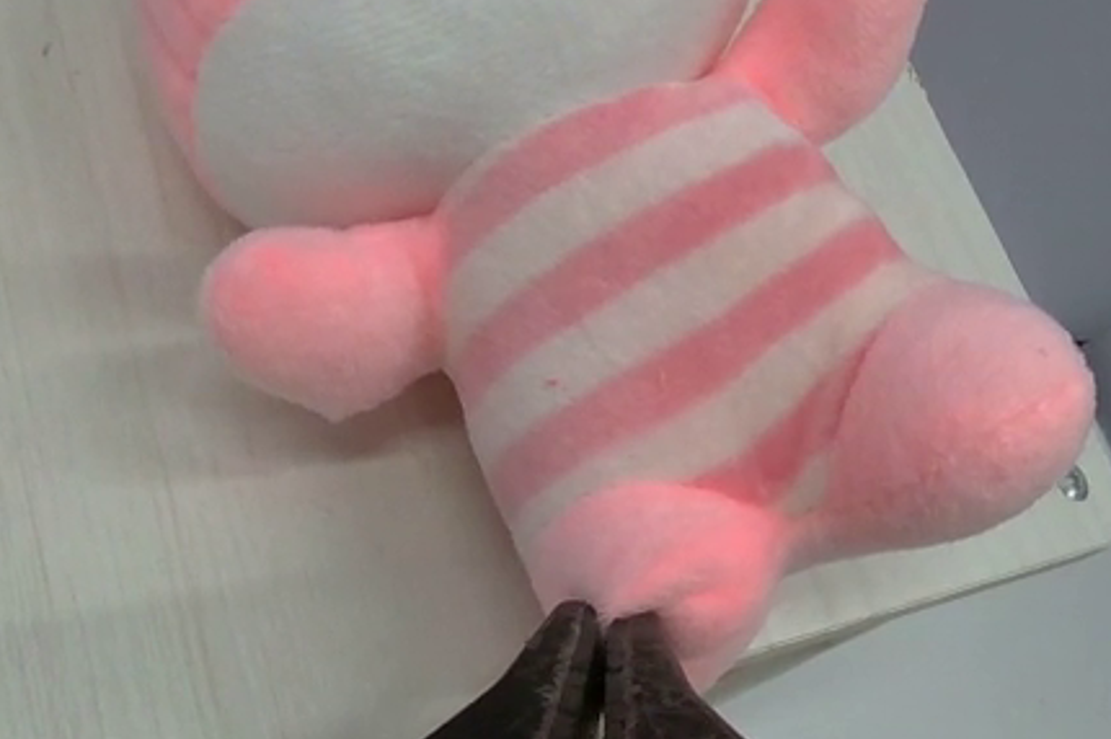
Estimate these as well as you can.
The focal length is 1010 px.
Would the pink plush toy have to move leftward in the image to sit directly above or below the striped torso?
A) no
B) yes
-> A
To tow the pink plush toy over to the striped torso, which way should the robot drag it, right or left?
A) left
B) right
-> B
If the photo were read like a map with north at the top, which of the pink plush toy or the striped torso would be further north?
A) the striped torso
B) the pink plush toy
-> B
